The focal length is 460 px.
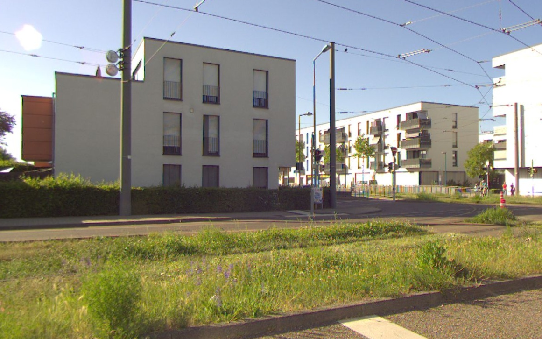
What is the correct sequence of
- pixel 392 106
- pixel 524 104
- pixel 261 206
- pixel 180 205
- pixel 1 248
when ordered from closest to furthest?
pixel 1 248, pixel 180 205, pixel 261 206, pixel 524 104, pixel 392 106

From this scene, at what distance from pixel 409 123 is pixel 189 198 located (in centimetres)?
5423

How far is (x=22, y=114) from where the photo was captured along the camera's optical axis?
77.3ft

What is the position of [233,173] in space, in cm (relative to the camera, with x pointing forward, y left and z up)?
(2745, 222, -26)

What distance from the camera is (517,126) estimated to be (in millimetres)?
52614

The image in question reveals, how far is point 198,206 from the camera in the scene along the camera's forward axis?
73.4 feet

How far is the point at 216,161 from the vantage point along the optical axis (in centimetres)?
2705

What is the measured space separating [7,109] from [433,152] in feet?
193

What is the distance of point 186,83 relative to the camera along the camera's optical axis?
2618cm

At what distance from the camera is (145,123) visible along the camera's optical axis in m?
25.1

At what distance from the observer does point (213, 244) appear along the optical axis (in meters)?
9.32

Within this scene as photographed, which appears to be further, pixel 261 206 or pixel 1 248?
pixel 261 206

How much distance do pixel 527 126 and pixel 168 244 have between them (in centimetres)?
5290

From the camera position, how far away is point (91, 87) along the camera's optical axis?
78.2ft

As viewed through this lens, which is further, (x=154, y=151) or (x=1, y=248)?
(x=154, y=151)

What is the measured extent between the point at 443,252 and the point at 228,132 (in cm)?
2108

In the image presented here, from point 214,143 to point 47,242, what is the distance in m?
17.1

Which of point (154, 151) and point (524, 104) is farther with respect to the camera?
point (524, 104)

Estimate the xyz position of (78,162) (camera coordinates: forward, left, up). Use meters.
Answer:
(23.51, 9.66, 0.35)

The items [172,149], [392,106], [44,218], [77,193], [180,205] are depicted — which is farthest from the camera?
[392,106]

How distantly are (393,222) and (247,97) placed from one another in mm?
17005

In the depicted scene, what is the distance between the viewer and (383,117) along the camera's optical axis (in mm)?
77148

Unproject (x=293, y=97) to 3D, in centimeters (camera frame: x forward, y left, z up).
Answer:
(2950, -145, 445)
